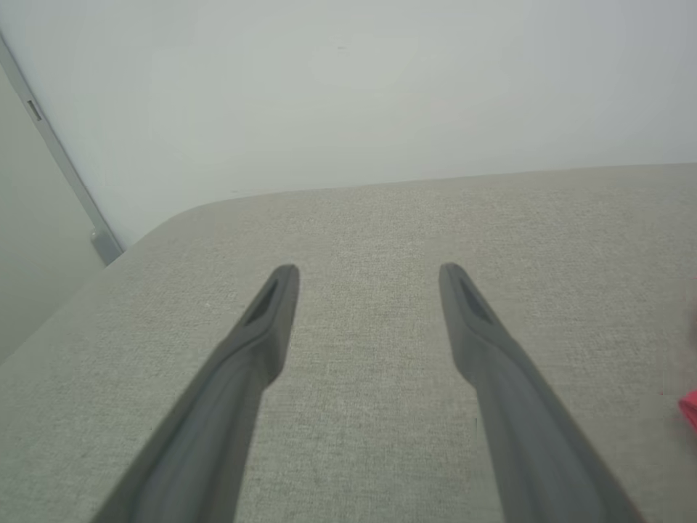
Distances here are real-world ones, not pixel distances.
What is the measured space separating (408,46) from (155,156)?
1.773 feet

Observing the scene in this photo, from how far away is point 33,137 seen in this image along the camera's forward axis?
0.713 meters

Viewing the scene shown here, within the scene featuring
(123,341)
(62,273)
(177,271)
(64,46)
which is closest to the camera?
(123,341)

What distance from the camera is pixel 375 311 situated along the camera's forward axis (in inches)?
10.46

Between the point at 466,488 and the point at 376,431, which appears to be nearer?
the point at 466,488

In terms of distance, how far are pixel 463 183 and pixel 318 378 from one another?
32.1 cm

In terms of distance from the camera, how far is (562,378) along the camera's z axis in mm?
195

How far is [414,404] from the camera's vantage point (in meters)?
0.204

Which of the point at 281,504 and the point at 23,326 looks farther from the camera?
the point at 23,326

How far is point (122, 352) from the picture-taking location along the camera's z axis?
0.292 meters

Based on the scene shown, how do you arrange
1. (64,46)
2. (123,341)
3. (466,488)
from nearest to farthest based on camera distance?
(466,488) → (123,341) → (64,46)

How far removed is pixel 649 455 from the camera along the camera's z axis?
0.157 meters

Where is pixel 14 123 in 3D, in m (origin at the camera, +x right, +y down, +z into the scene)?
(-0.619, -0.256, 0.679)

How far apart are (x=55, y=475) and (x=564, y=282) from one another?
1.149 feet

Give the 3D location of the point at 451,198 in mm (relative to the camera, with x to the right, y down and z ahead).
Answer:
(119, -73, 400)

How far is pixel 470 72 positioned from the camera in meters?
0.549

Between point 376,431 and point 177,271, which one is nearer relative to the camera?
point 376,431

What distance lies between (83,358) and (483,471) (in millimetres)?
305

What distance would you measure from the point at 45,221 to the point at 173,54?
0.426 metres

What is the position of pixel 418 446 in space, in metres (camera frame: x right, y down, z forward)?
(0.037, 0.097, 0.186)

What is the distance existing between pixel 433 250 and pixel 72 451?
0.944 feet

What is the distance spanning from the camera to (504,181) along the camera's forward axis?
426 millimetres

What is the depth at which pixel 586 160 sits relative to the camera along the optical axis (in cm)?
59.2
